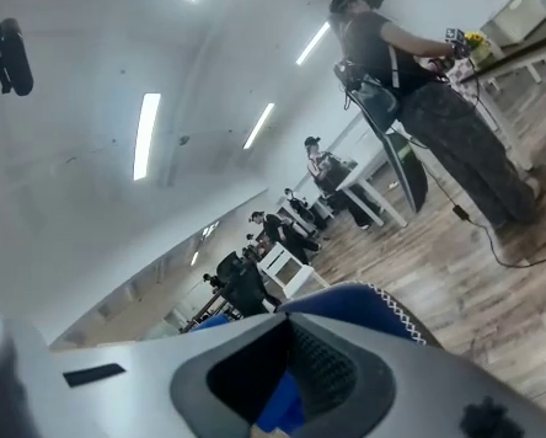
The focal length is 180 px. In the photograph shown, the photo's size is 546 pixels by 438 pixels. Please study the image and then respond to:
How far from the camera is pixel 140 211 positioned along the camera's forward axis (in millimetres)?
3279

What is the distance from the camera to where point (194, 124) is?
10.962ft

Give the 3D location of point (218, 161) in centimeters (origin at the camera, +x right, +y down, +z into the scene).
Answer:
(-148.6, -153.4, 482.3)

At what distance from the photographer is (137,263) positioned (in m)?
2.747

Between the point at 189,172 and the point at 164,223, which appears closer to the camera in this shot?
the point at 164,223

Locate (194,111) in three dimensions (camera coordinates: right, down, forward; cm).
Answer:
(-148.5, -199.6, 308.8)

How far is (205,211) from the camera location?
4.114 m

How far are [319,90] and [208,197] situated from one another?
3.954 metres

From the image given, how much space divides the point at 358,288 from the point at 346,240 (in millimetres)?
2894

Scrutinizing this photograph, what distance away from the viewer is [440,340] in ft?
1.950

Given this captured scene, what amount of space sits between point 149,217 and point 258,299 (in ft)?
9.403

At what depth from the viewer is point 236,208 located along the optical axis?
4722 mm

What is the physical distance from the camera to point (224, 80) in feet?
9.709

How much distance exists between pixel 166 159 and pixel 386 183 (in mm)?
4444

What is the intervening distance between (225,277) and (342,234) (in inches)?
95.99

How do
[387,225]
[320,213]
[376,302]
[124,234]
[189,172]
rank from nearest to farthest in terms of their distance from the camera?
1. [376,302]
2. [387,225]
3. [124,234]
4. [189,172]
5. [320,213]

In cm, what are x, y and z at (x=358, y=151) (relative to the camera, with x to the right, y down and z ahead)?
(86.9, -69.8, 172.1)

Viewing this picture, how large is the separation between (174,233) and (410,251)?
3.747m

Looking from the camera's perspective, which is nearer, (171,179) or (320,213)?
(171,179)

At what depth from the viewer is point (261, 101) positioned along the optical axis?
4.129 meters

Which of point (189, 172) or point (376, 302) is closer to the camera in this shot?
point (376, 302)

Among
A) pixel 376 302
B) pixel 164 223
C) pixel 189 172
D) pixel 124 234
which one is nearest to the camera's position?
pixel 376 302

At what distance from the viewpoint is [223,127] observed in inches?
157.07
